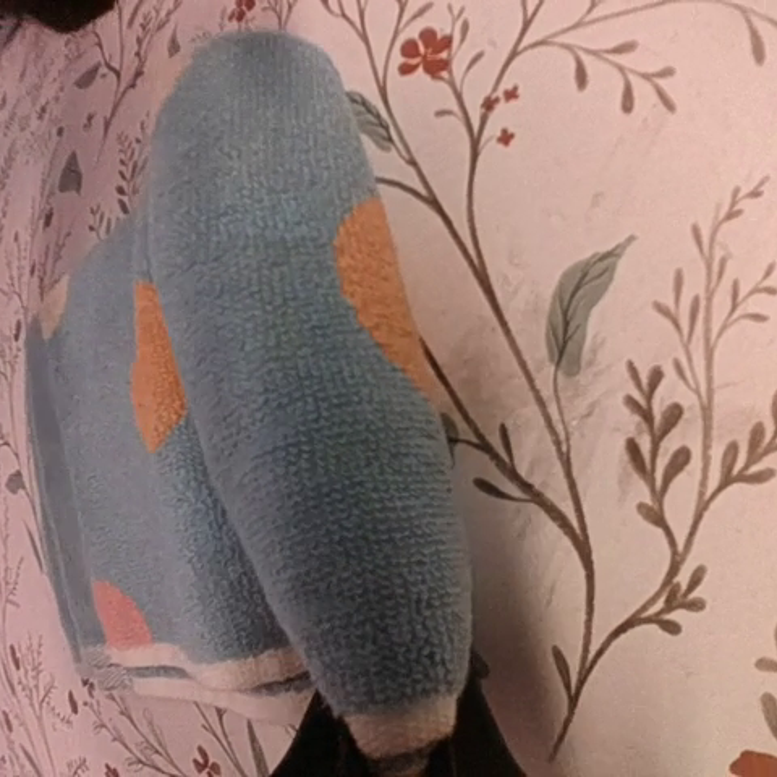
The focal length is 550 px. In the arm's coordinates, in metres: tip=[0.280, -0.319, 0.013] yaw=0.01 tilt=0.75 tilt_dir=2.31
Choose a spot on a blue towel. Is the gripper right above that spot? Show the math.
Blue towel: pixel (251, 533)
Where the gripper would land: (427, 641)
Gap right in the image: about -0.005 m
Gap up in the image: about 0.028 m
Image right, in the arm's axes = (cos(yaw), sin(yaw)) = (cos(0.01), sin(0.01)) = (1.000, 0.010)
Image up, in the arm's axes = (-sin(yaw), cos(yaw)) = (-0.010, 1.000)
Move = gap right * image right + gap up * image up = -0.005 * (1.000, 0.010) + 0.028 * (-0.010, 1.000) = (-0.005, 0.028) m
Goal = tip + move = (0.280, -0.319) + (-0.005, 0.028) = (0.275, -0.291) m
Distance to move = sqrt((-0.005)^2 + 0.028^2) = 0.028 m
Lined up (within 0.02 m)? 0.028 >= 0.02, so no
